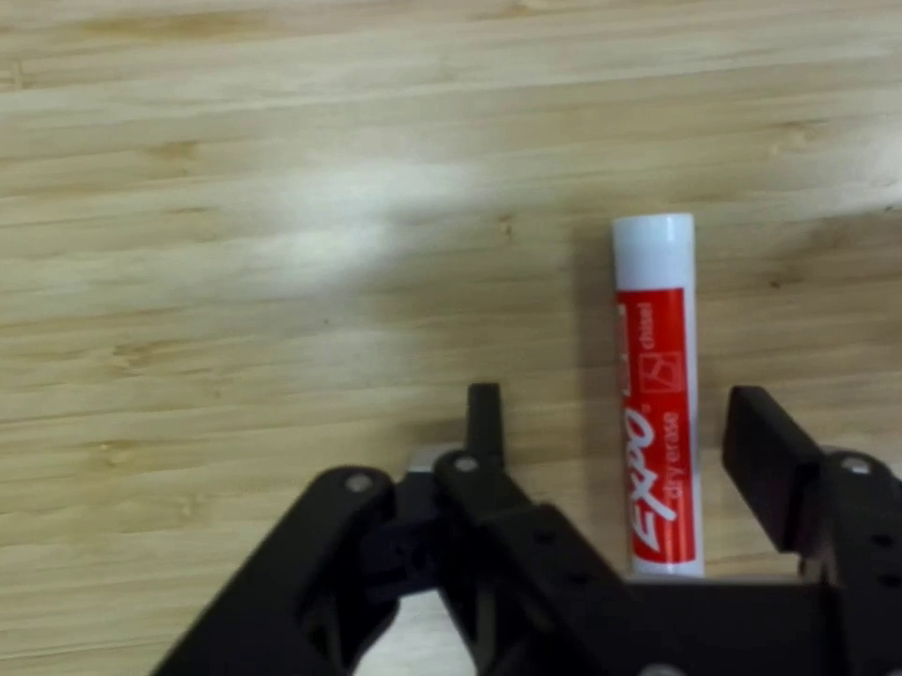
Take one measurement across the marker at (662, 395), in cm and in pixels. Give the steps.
True size ~ 1.6 cm
Edges: (622, 397), (696, 394)
Size in pixels = sqrt((696 - 622)**2 + (397 - 394)**2) = 74 px
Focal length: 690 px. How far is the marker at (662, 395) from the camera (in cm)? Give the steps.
Distance = focal length * true size / size in pixels = 690 * 1.6 / 74 = 14.9 cm
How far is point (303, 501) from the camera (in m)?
0.111
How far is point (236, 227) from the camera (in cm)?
15.8
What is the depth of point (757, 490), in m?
0.151
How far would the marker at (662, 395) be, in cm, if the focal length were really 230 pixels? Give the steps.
Distance = focal length * true size / size in pixels = 230 * 1.6 / 74 = 5.0 cm
